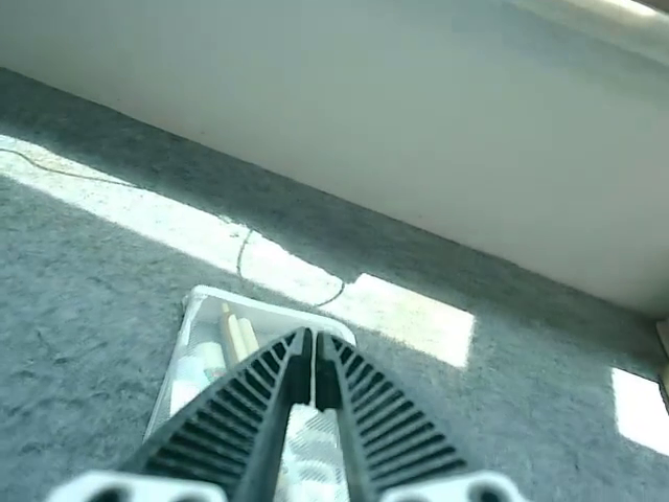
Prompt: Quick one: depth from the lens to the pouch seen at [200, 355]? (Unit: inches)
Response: 12.6 in.

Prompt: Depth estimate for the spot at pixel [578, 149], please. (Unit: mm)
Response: 453 mm.

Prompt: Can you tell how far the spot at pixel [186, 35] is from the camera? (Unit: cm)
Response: 45.6 cm.

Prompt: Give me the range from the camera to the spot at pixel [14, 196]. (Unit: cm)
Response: 38.3 cm.

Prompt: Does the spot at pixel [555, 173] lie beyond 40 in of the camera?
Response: No.

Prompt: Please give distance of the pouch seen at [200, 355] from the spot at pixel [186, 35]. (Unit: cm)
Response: 31.5 cm.

